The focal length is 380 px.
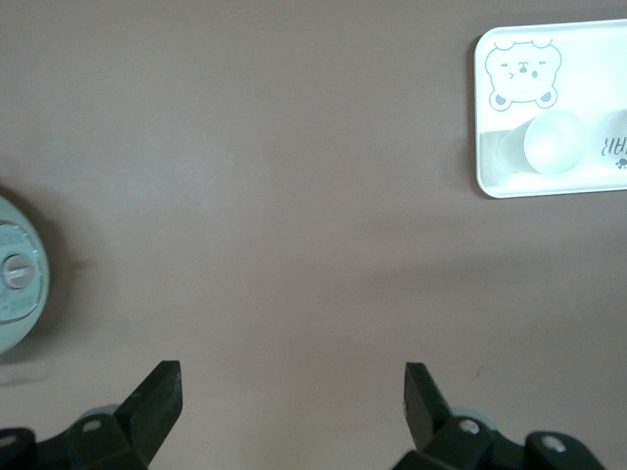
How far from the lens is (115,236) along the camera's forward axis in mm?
524

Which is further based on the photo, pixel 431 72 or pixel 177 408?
pixel 431 72

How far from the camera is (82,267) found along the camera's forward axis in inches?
20.84

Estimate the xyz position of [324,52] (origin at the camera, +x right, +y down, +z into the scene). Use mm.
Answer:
(11, -247, 499)

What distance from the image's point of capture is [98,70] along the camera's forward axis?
1.628 feet

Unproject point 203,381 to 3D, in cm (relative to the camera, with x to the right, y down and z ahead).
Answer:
(-16.6, 20.8, 55.3)

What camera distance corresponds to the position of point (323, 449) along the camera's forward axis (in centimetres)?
57.0

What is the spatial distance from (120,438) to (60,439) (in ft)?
0.067

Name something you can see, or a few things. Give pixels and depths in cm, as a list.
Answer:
- tray (578,59): 50.4 cm

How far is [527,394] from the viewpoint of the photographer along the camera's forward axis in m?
0.564

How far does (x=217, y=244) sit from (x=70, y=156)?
9.09 inches

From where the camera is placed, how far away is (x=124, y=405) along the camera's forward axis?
0.118m

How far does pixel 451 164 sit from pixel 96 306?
1.761ft

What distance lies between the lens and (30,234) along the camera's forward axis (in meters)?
0.481

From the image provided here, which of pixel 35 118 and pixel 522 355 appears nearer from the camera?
pixel 35 118

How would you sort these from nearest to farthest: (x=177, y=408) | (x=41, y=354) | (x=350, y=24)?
1. (x=177, y=408)
2. (x=350, y=24)
3. (x=41, y=354)

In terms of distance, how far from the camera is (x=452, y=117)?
1.681 feet

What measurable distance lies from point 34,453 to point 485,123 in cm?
55.4
